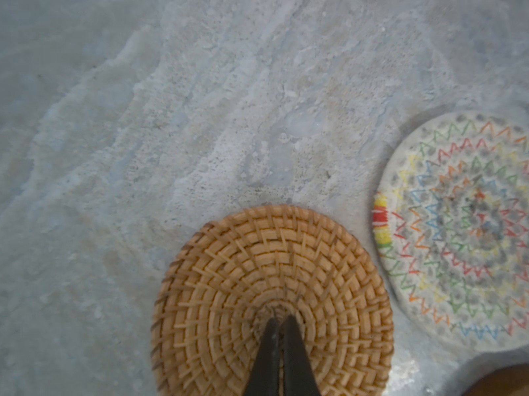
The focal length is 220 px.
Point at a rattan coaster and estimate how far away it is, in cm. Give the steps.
Pixel: (277, 260)
Edges: (156, 300), (388, 300)
Span in pixels = 388 - 156 = 232 px
Real span ≈ 10.4 cm
Distance from the camera = focal length * real span / span in pixels = 220 * 10.4 / 232 = 9.9 cm
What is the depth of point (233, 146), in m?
0.110
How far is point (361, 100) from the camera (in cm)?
11.5
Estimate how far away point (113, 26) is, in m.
0.112
